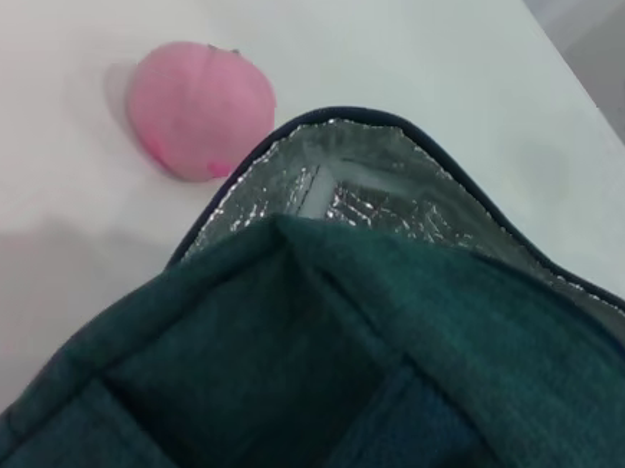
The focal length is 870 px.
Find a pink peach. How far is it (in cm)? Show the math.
Position in the image: (200, 111)
Edge pixels: (151, 154), (242, 58)
Size in pixels = √((242 − 151)² + (154 − 58)²) = 132 px
Actual size ≈ 6.1 cm
Depth = focal length × actual size ÷ size in pixels = 870 × 6.1 ÷ 132 = 40.2 cm
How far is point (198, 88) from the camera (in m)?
0.39
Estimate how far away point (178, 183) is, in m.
0.40
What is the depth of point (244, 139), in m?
0.41
